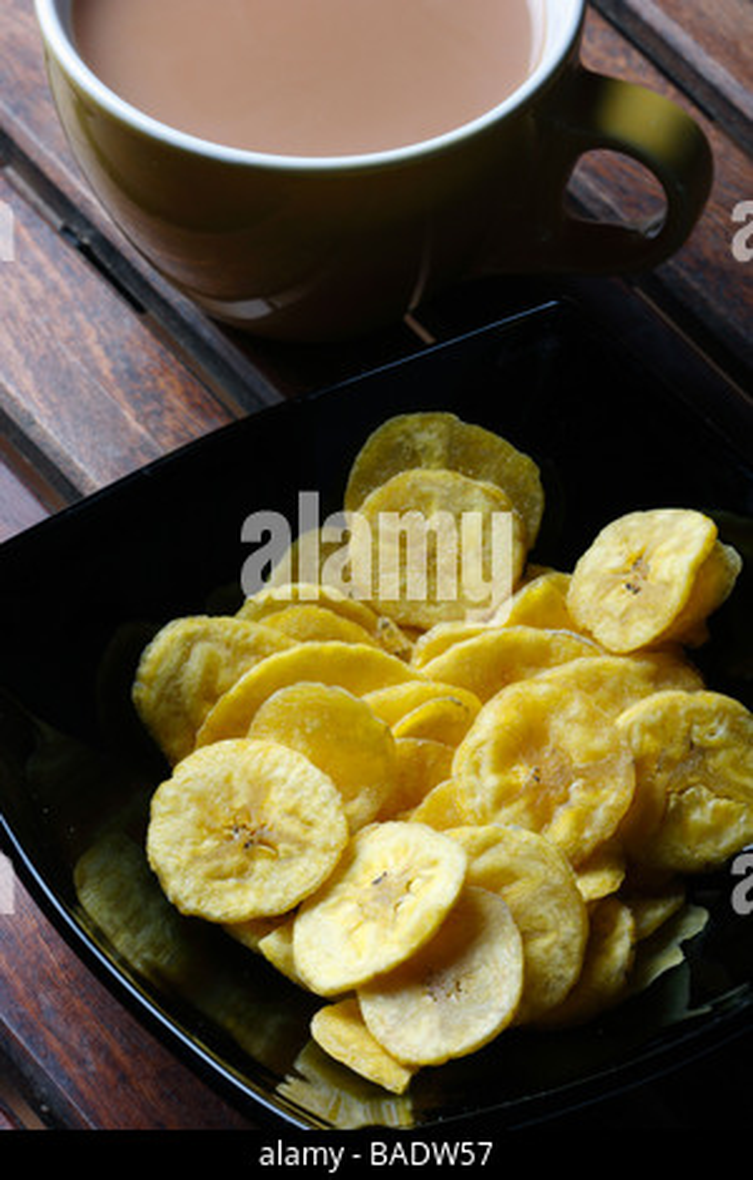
If I drew a straight line from the mug handle near 641,141 to point 217,885, how long would it be in cm? A rough figure will do. Write numbers in words.
Answer: seventeen centimetres
Please report the distance between the lens and the mug handle. Measure in cm. A rough figure will do. Write numbers in words.
Answer: forty-six centimetres
How far would I have to move to get from the yellow fried chip near 299,669 to point 731,618 in a straight line in cm? A rough figure will do. Write numbers in words.
Answer: nine centimetres
